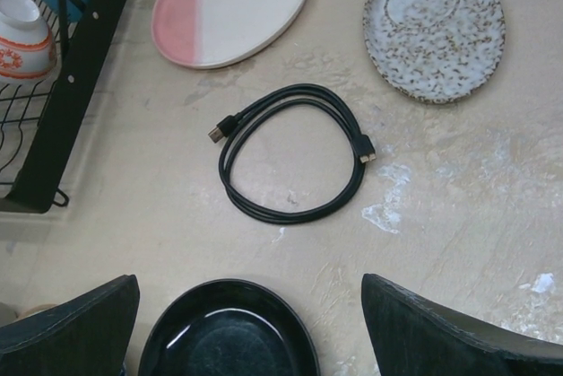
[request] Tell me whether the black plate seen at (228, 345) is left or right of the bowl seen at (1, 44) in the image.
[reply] Right
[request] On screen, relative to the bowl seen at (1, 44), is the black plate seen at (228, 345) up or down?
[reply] Down
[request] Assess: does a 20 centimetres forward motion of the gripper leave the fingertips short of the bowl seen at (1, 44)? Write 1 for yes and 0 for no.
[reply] 1
